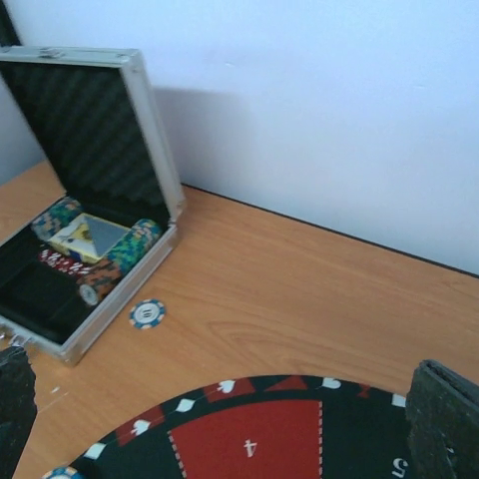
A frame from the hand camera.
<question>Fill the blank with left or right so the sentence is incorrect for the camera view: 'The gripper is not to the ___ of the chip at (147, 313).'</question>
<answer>right</answer>
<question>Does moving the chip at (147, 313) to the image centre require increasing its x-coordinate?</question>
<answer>yes</answer>
